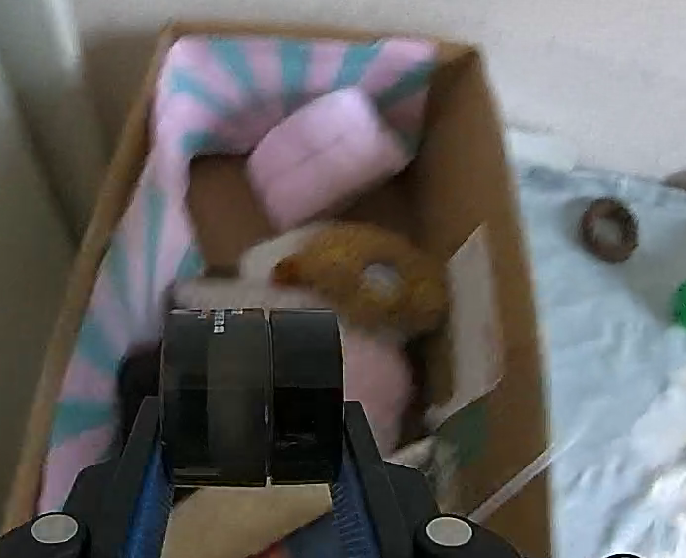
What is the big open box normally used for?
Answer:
storing or carrying things
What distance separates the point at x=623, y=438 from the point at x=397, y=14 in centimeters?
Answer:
29.3
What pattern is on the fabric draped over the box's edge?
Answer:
It has teal stripes on a pink background.
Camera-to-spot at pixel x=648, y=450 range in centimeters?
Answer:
34.8
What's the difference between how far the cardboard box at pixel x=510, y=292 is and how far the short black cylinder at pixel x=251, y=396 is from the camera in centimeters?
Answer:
15.0
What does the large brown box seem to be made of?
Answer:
cardboard
